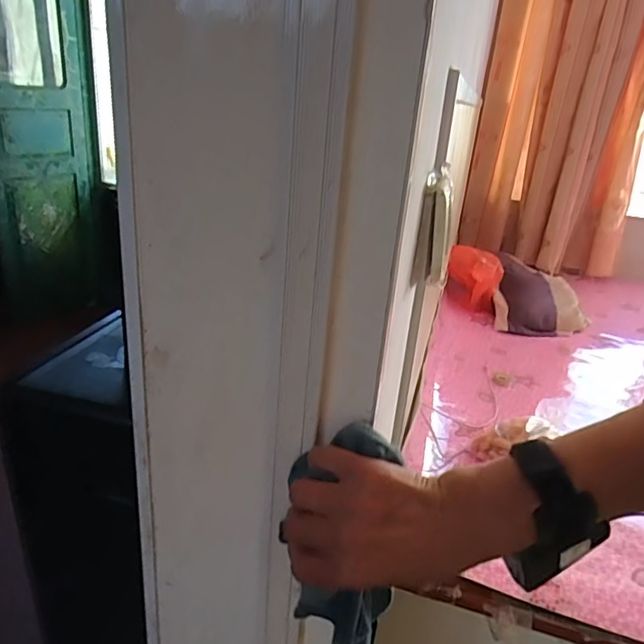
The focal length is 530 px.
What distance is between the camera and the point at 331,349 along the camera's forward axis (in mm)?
370

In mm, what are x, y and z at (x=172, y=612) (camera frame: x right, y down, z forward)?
(-145, 282, 516)

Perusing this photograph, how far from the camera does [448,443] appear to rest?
1.020 metres

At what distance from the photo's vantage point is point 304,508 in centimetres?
34.8

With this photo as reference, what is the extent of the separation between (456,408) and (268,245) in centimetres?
87.7

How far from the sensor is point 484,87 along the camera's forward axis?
2.196m

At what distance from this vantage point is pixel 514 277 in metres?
1.741

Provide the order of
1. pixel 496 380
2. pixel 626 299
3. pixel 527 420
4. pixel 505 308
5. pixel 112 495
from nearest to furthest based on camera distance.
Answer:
pixel 112 495 < pixel 527 420 < pixel 496 380 < pixel 505 308 < pixel 626 299

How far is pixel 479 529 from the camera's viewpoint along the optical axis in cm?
32.3

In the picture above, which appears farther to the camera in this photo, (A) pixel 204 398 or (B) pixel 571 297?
(B) pixel 571 297

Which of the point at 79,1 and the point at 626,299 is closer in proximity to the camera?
the point at 79,1

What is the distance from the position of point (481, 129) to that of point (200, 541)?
7.003 ft

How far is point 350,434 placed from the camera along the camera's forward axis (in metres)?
0.362

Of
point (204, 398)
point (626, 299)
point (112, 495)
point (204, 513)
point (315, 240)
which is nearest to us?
point (315, 240)

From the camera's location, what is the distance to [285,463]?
41.2 cm

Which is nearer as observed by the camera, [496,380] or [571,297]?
[496,380]

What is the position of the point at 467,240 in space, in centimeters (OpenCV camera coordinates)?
(68.4, -38.1, 249.2)

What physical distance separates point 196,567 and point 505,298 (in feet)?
4.767

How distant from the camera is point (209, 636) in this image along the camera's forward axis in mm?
515

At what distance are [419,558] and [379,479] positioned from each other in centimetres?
5.2

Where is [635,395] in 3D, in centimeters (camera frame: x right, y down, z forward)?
(81.3, 19.1, 137.9)

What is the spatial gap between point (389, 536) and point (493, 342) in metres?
1.310

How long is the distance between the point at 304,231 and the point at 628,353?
1632 mm
